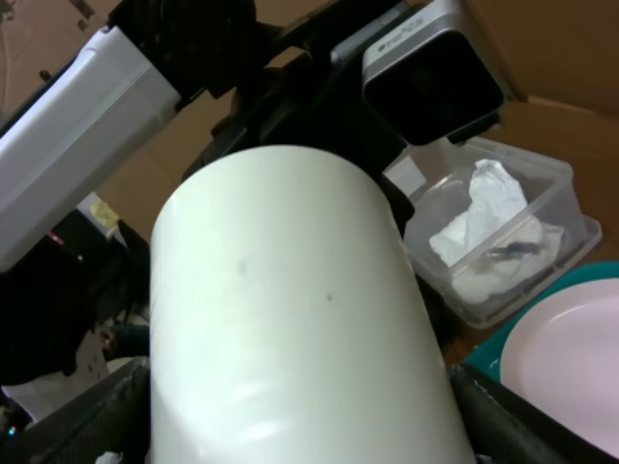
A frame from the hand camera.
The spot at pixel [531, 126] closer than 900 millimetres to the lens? yes
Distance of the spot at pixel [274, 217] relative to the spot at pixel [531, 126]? 75.8 centimetres
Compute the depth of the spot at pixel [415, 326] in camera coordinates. 8.8 centimetres
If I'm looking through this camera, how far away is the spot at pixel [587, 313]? 42.1 centimetres
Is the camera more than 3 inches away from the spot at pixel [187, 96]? yes
